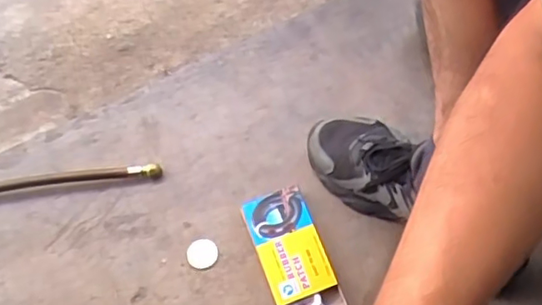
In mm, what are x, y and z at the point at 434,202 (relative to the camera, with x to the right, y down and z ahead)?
(90, 28, 313)

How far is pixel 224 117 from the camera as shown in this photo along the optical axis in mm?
791

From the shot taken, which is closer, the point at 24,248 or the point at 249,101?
the point at 24,248

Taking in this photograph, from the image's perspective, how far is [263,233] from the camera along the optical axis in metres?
0.68

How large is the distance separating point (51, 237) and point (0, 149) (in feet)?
0.55

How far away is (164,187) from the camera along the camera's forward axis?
0.74 m

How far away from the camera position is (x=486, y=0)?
429 mm

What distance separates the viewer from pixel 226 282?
685 millimetres

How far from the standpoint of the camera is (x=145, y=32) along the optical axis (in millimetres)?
925

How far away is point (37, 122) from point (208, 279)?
1.187ft

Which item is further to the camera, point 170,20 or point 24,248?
point 170,20

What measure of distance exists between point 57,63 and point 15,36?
109mm

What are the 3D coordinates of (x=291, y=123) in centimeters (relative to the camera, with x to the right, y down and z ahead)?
(2.8, -3.9, 78.0)

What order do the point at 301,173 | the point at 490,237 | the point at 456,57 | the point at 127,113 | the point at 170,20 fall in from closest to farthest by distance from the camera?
the point at 490,237 → the point at 456,57 → the point at 301,173 → the point at 127,113 → the point at 170,20

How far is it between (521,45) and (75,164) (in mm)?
591

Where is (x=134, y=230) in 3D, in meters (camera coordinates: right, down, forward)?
(-0.170, 0.097, 0.723)

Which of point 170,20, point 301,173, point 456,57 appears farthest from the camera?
point 170,20

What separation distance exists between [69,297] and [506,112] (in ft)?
1.84

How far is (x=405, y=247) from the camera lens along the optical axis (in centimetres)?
31.4

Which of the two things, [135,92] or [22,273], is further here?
[135,92]

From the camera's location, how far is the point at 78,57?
91.1 cm

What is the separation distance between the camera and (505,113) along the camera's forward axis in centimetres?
32.2

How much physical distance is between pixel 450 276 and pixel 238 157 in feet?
1.59
